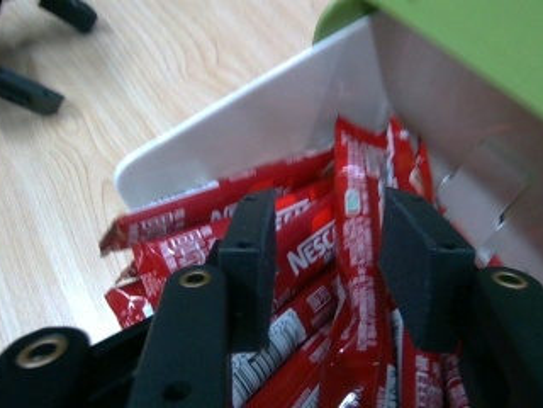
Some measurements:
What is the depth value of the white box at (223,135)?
13.2 cm
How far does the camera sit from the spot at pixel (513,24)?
11.8 cm
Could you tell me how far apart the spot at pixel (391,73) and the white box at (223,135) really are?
8.4 cm
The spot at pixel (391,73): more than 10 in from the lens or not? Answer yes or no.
no
